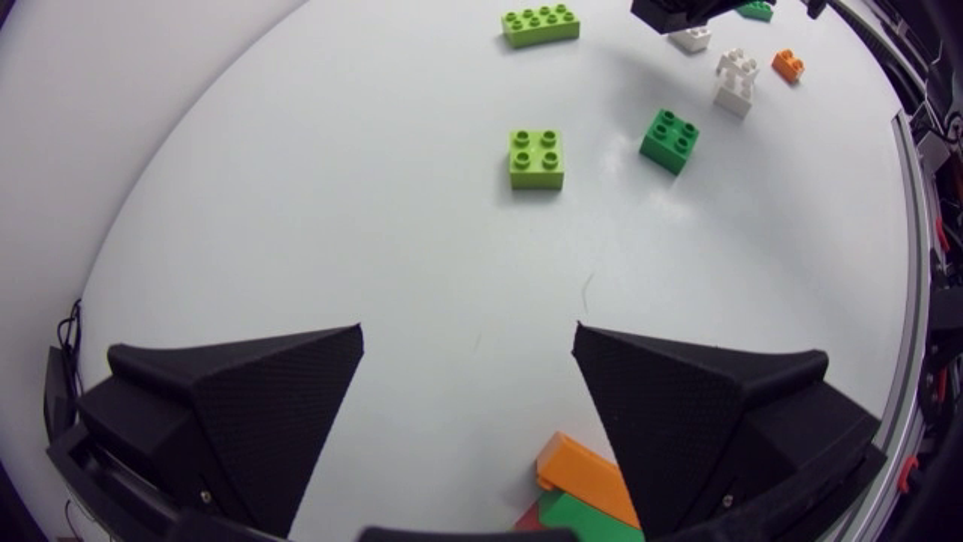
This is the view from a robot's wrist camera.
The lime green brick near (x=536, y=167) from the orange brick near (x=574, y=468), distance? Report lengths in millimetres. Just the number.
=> 155
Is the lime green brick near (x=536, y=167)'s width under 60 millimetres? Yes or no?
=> Yes
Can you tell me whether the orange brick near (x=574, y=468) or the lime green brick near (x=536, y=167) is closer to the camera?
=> orange brick
